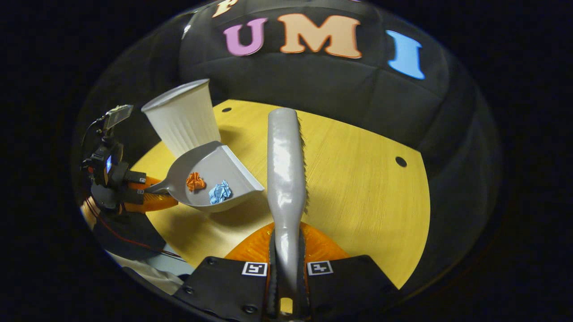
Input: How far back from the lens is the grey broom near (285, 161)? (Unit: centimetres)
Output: The camera is 12.4 cm from the grey broom near (285, 161).
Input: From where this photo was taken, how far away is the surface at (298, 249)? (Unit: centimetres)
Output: 9.8 cm, roughly.
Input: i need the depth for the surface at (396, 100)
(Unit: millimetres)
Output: 337 mm, roughly.
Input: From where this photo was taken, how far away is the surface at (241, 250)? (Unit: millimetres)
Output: About 91 mm from the camera.
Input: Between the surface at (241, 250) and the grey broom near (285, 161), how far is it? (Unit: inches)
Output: About 3.5 in.
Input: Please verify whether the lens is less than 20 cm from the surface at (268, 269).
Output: Yes
